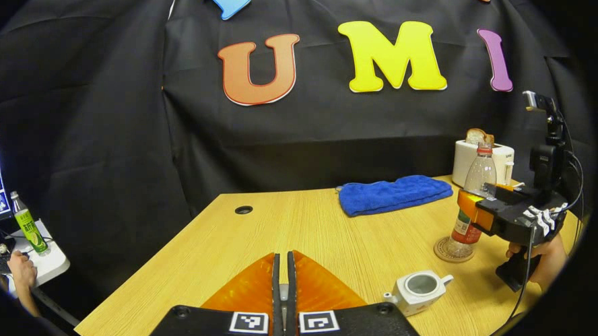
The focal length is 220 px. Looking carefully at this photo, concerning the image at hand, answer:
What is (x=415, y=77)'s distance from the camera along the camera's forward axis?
0.57m

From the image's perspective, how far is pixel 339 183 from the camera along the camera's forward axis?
72.9 centimetres

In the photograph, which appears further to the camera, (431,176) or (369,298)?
(431,176)

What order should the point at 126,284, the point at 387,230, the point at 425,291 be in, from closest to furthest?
the point at 425,291 < the point at 126,284 < the point at 387,230

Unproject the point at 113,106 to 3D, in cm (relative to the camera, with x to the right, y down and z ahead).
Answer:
(-63.2, -23.8, 50.5)

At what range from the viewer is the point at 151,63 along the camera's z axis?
24.43 inches

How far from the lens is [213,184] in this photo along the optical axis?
792 millimetres

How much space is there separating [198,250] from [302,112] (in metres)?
0.55

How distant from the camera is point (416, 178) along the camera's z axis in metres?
0.66

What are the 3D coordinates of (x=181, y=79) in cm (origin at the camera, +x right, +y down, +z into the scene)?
(-45.8, -39.6, 69.1)

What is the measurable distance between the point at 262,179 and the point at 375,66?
59.0 cm

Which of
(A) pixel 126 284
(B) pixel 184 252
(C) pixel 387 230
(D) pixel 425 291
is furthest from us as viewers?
(C) pixel 387 230

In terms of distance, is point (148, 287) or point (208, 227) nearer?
point (148, 287)

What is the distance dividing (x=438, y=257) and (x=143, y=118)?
97.7 centimetres

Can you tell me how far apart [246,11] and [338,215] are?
0.93 metres

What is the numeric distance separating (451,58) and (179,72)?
102.8cm

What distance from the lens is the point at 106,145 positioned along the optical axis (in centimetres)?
49.8

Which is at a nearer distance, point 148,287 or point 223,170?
point 148,287

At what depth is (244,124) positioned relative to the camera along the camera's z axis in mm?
712

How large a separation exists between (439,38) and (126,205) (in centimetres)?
129.3

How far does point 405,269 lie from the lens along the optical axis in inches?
12.05

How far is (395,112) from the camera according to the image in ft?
2.05

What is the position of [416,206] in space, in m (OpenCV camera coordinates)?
(0.330, 0.122, 0.531)
